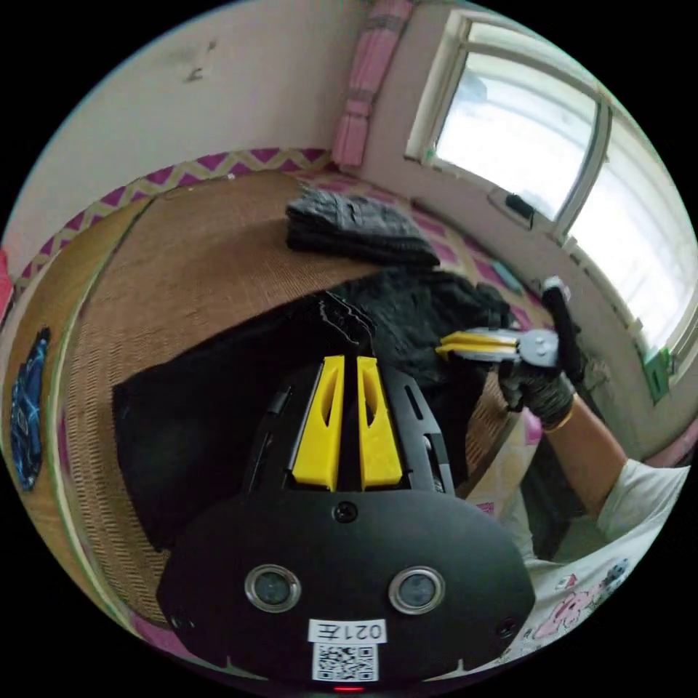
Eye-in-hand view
### Do you think the spot at (488, 443) or the spot at (385, 459) is closer to the camera?
the spot at (385, 459)

### Is the spot at (233, 380) nearer the camera than the spot at (487, 218), or is it the reverse?
the spot at (233, 380)

### Give me the range from the camera to the spot at (450, 244).
about 794 millimeters

